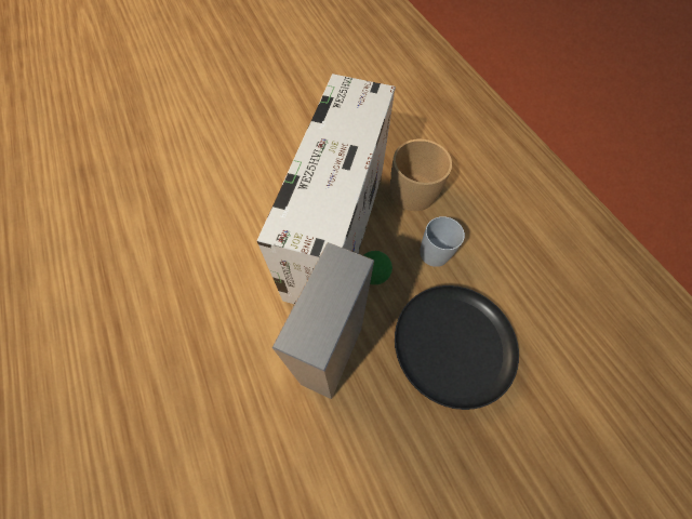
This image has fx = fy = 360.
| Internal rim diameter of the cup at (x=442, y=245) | 2 inches |
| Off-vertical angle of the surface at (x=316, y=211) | 90° |
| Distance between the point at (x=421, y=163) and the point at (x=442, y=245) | 5 inches |
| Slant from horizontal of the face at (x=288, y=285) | 90° |
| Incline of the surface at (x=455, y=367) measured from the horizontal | 0° |
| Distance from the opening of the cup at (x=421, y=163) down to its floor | 3 inches |
